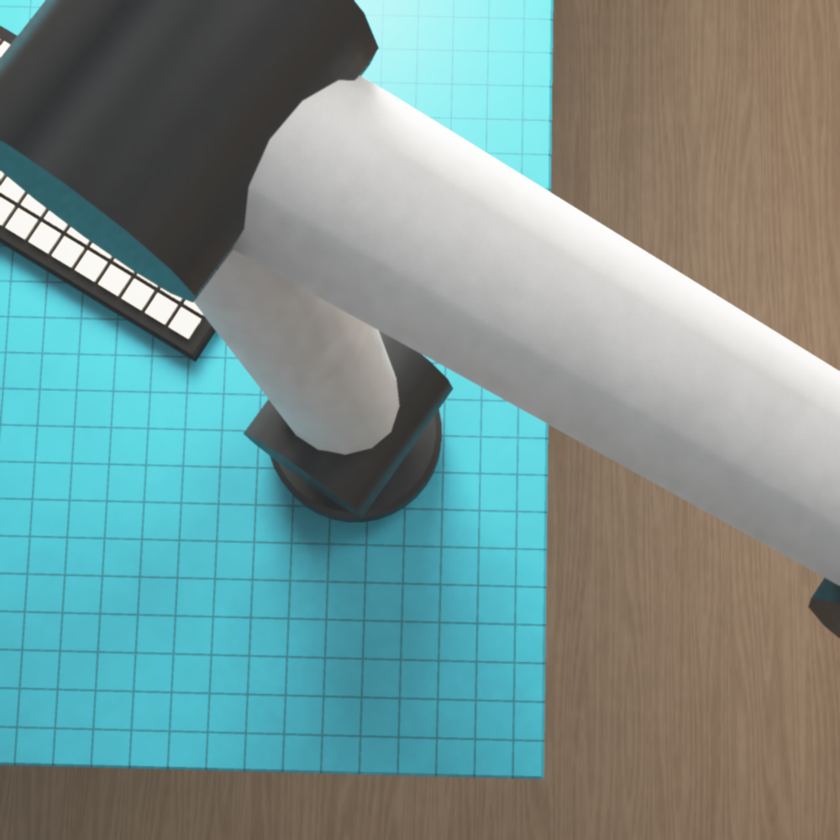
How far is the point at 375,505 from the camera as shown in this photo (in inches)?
37.93

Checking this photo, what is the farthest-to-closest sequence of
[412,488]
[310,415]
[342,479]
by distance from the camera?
[412,488]
[342,479]
[310,415]

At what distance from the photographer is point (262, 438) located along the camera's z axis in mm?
859

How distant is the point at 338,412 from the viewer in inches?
29.71

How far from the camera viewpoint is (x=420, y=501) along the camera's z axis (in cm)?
99.9

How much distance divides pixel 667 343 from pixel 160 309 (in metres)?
0.586

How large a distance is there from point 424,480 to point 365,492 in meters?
0.106

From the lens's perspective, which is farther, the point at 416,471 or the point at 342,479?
the point at 416,471

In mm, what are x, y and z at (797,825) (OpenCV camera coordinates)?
(463, 497, 1815)

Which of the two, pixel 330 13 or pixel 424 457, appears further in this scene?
pixel 424 457

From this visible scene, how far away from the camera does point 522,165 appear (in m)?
1.037

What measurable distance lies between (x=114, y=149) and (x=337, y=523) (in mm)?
608

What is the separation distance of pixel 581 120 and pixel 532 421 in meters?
1.041

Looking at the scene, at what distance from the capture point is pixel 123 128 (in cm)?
40.7

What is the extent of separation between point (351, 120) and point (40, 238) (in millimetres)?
619

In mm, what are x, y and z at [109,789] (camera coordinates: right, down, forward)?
(-382, 454, 1823)

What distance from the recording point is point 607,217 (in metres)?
1.939

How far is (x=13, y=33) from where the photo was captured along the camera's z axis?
1.053 meters

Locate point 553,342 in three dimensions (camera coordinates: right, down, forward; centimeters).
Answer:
(4.2, -2.5, 46.8)

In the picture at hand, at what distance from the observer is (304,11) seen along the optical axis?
16.63 inches

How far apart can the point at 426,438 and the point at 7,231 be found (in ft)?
1.057

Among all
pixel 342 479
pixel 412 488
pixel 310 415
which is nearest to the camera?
pixel 310 415

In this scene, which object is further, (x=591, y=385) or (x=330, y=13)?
(x=591, y=385)
